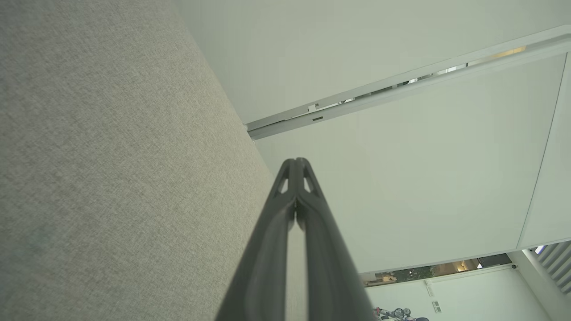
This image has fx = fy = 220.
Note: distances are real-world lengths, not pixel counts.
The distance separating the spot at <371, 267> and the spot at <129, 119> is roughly forty-eight inches.
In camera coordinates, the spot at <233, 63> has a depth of twenty-five inches.
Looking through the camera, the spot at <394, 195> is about thirty-two inches away.
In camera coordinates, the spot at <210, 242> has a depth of ten inches.
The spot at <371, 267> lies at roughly forty-three inches from the camera.
